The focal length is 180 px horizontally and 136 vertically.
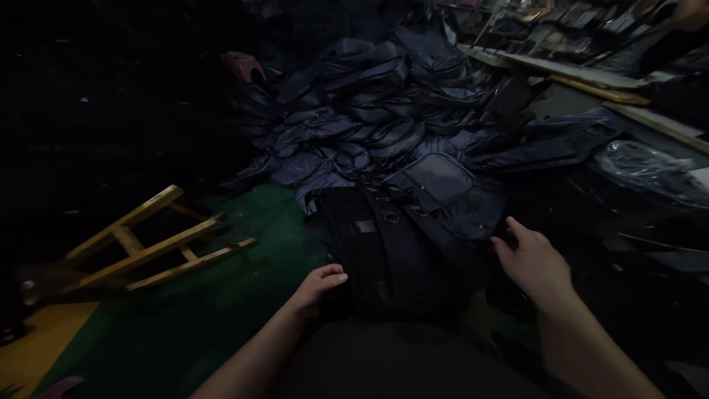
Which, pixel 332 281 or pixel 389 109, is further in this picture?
pixel 389 109

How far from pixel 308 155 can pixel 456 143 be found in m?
0.977

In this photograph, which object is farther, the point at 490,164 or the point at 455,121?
the point at 455,121

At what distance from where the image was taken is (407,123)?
105.6 centimetres

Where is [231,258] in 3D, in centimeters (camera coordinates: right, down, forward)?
(-57.7, 33.8, 78.5)

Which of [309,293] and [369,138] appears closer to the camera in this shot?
[309,293]

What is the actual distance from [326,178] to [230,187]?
579mm

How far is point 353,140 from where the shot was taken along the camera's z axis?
1059 millimetres

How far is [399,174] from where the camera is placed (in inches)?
36.83

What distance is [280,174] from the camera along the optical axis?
1.116m

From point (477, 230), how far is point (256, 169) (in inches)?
55.21

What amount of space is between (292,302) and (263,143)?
138.4 centimetres

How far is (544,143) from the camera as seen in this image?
0.705 metres

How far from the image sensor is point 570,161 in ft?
2.162

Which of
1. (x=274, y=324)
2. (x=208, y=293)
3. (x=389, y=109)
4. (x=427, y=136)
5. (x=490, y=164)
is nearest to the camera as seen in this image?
(x=274, y=324)

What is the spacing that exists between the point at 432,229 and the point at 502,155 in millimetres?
776

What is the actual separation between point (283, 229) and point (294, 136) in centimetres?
81.5

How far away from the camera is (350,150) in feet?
3.595

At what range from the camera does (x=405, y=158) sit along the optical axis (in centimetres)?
107.2

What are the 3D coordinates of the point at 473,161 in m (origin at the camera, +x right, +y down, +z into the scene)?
(0.604, -0.282, 0.925)

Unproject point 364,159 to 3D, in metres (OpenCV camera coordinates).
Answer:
(0.033, -0.336, 1.058)

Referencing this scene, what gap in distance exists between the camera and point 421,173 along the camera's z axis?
89.1 centimetres

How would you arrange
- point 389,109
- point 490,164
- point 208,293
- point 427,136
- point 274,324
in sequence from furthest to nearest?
point 427,136 > point 389,109 > point 490,164 > point 208,293 > point 274,324
